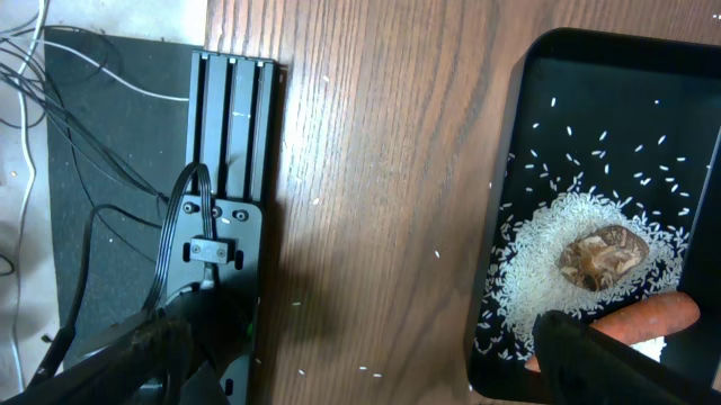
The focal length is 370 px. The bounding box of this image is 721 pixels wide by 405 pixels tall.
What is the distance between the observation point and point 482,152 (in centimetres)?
28.3

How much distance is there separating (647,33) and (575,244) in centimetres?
16.4

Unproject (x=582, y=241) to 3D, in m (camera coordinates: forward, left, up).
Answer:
(0.281, -0.169, -0.030)

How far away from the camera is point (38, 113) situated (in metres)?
0.284

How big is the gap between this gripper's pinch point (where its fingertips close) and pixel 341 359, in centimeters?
24.5

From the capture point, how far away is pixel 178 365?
90mm

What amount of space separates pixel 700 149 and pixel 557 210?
0.117 m

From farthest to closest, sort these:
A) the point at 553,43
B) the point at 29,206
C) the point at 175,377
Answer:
the point at 29,206, the point at 553,43, the point at 175,377

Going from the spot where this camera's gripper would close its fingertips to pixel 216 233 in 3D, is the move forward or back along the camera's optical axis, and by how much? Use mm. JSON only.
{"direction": "forward", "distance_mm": 170}

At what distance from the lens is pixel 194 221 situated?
265 mm

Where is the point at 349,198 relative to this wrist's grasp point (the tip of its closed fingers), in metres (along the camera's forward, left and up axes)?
(0.195, 0.010, 0.037)

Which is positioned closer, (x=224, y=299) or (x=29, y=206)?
(x=224, y=299)

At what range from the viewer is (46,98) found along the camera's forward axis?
28.0 centimetres

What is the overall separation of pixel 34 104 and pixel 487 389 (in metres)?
0.420

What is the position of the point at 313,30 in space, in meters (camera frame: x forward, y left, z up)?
(0.267, 0.037, 0.126)

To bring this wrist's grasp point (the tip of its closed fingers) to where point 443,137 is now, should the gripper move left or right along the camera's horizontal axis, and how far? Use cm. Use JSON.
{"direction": "right", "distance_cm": 6.2}

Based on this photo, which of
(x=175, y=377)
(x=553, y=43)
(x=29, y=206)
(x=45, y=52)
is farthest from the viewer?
(x=29, y=206)

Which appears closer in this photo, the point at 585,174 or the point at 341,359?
the point at 585,174

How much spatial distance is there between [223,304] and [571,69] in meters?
0.310

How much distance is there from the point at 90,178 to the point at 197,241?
0.373 ft

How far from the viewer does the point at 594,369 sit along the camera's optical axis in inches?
2.85

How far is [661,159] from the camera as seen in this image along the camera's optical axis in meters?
0.280

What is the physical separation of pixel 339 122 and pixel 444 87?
0.083 m

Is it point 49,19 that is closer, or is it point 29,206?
point 49,19

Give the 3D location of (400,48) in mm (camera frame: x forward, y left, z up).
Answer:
(269, -27, 114)

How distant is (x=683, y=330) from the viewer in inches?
11.51

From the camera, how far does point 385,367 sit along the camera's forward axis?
1.044 ft
